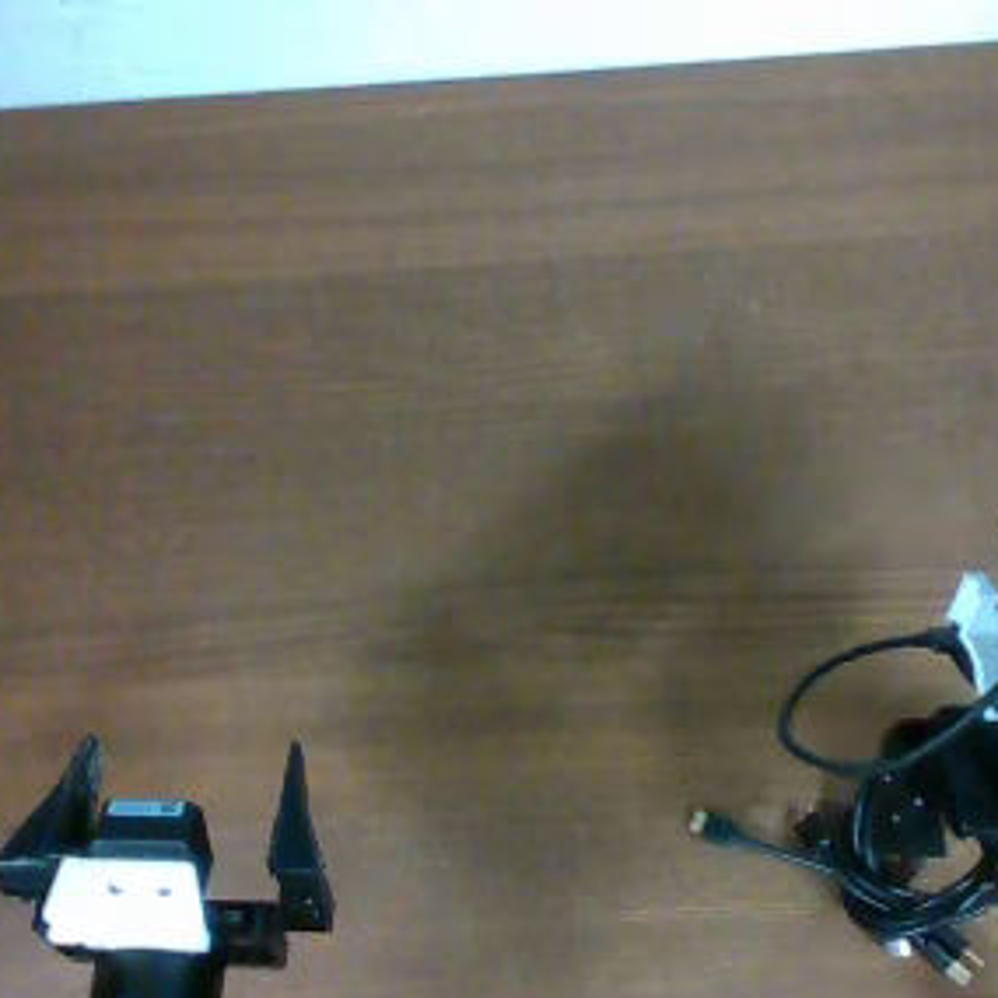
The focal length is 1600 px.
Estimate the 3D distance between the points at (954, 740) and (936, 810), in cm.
3.5
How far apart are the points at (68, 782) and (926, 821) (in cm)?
40.4
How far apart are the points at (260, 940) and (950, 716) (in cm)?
33.7
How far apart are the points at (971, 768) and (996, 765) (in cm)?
1.2
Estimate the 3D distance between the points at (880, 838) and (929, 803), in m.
0.066
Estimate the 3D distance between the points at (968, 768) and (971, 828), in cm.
3.0
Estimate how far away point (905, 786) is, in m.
0.765
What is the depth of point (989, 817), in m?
0.745
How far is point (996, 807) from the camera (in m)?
0.749
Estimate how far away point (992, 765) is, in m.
0.759
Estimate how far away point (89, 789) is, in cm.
76.3
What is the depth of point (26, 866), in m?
0.705
